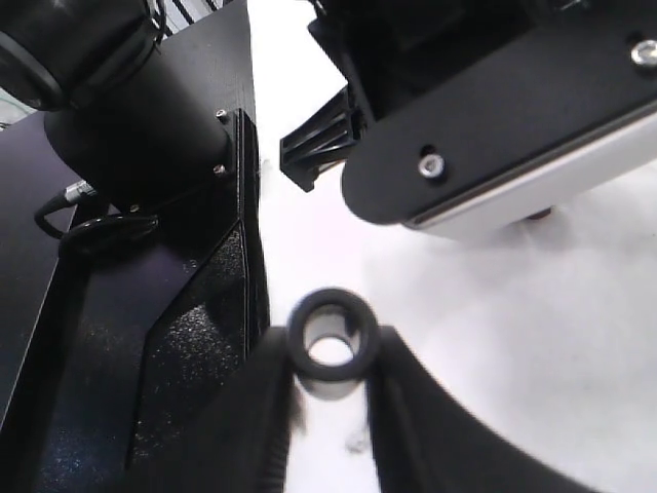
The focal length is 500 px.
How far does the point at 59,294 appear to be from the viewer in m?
0.386

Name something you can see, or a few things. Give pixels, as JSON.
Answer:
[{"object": "black sleeve", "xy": [332, 336]}]

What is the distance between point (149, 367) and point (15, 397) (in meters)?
0.116

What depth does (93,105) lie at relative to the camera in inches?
11.88

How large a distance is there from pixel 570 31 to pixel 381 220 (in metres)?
0.054

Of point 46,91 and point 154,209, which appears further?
point 154,209

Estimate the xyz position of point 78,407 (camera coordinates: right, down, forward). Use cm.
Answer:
(-14.0, 10.2, 28.3)

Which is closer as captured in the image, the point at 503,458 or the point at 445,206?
the point at 503,458

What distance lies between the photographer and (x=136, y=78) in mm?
308

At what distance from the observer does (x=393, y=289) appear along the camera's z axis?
0.809 ft

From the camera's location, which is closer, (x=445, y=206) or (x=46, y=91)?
(x=445, y=206)

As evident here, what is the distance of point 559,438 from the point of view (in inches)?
6.99

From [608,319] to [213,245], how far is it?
0.221 metres

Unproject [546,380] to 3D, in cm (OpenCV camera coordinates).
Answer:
(8.2, 5.9, 19.1)

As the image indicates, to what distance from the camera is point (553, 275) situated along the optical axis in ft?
0.705

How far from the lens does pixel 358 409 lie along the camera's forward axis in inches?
8.56

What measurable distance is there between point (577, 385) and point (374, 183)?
12.6 cm

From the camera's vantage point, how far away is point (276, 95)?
0.417 m
